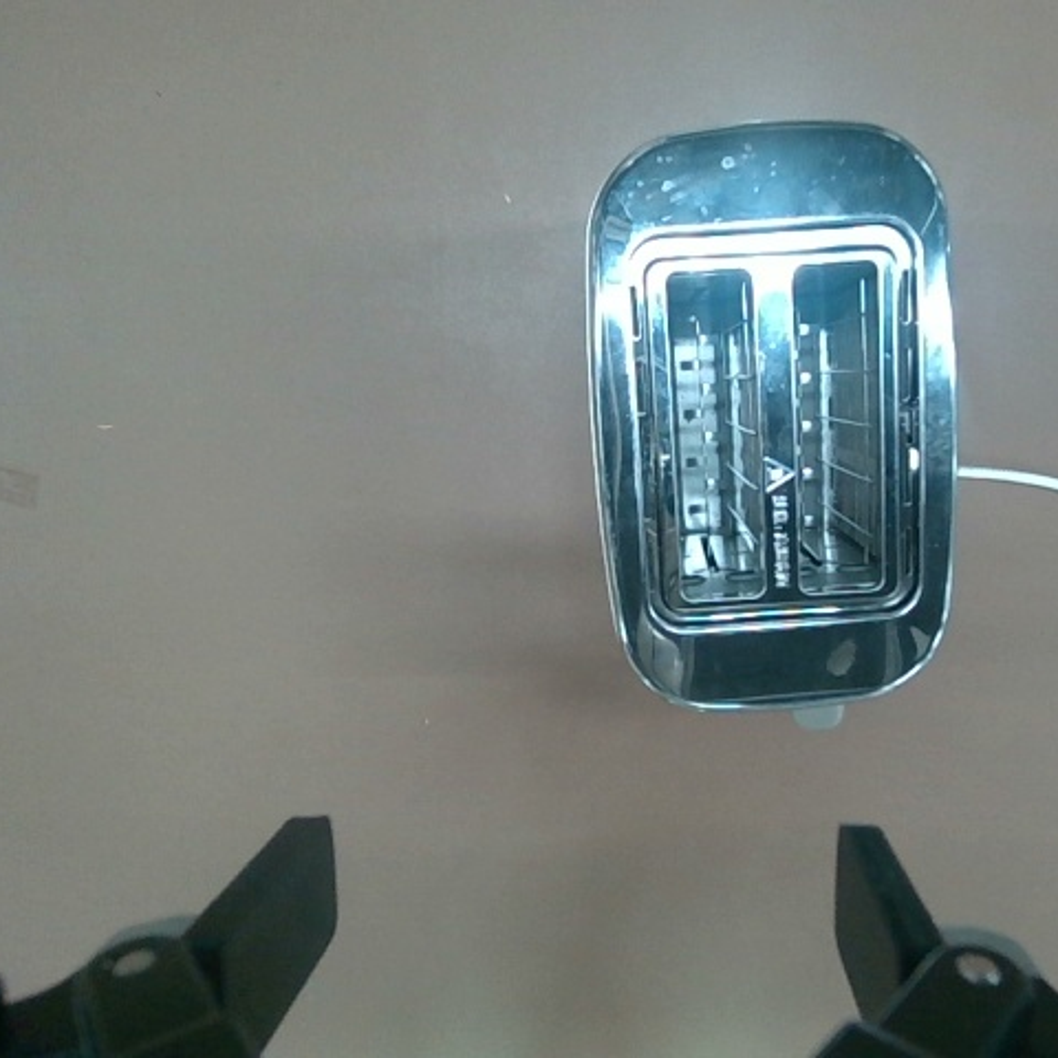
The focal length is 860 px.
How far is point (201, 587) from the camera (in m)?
0.558
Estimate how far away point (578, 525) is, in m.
0.554
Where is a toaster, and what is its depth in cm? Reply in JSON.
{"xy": [774, 422], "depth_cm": 36.1}
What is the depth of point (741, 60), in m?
0.506
